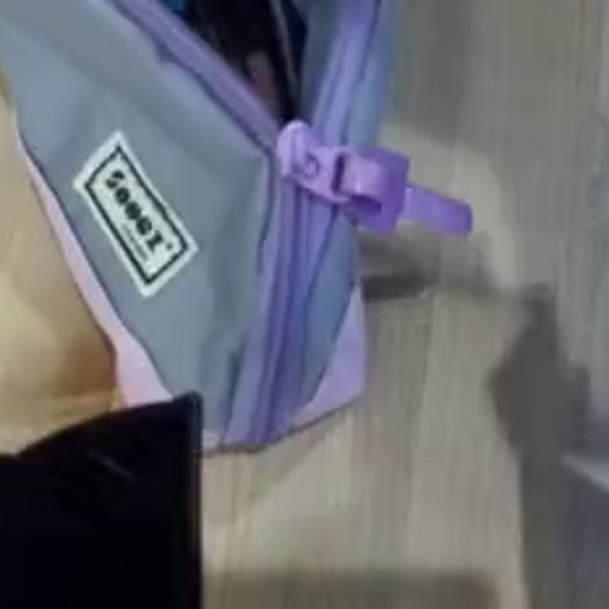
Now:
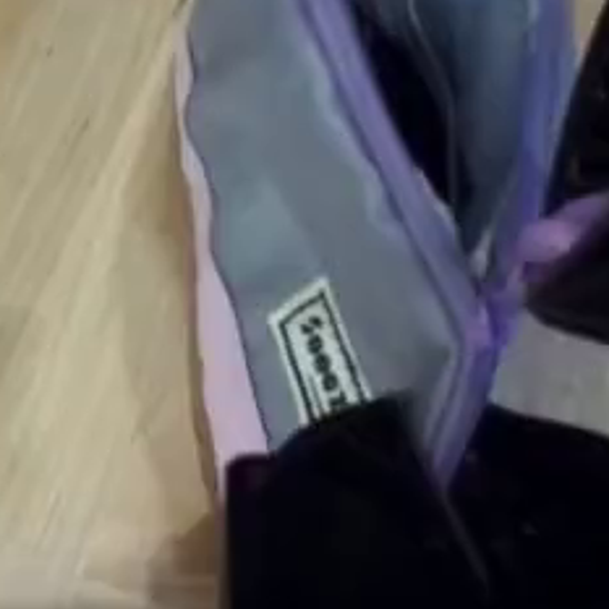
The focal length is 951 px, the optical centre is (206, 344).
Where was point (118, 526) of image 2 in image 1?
out of view
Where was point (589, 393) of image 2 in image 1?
[421, 164]
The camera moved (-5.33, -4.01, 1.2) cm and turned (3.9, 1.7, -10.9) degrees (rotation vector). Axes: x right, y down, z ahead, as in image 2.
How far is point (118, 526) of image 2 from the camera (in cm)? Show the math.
Same point in image 1: out of view, so can't triangulate
Depth: about 27.6 cm
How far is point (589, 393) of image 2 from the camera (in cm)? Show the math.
Same point in image 1: (421, 164)
Lens distortion: small
Corrected for the turn = (421, 164) rotated by (-3.9, -1.7, 10.9) degrees = (413, 271)
Disparity in x = 413 - 589 = -176 px
Pixels from centre = 413 - 206 = 207 px
Depth = (focal length * move right - pixels from centre * move ahead) / disparity = (951 * (-5.33) - 207 * 1.2) / (-176) = (-5068.83 - 248.4) / (-176) = -5317.23 / (-176) = 30.2 cm
